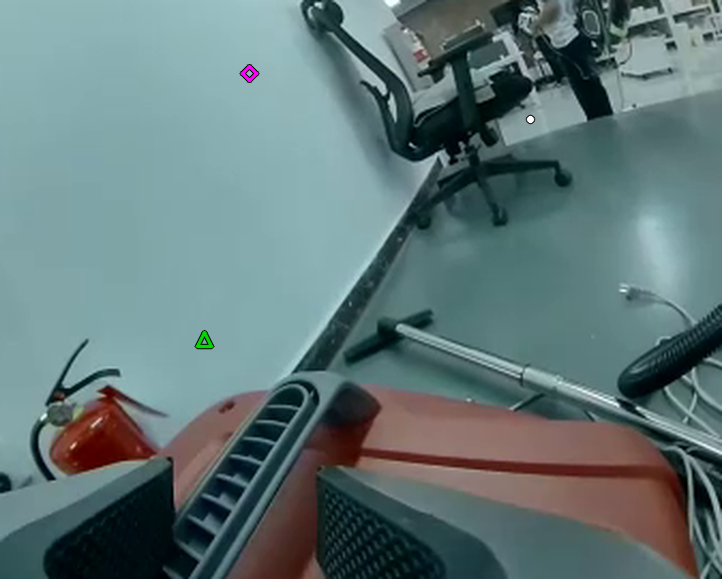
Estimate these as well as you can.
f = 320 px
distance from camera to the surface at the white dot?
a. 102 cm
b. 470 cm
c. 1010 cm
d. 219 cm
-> d
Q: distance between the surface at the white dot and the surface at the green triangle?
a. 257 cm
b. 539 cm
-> a
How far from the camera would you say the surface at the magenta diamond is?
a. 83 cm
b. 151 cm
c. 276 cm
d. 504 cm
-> a
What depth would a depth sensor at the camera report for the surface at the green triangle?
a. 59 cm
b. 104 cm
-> a
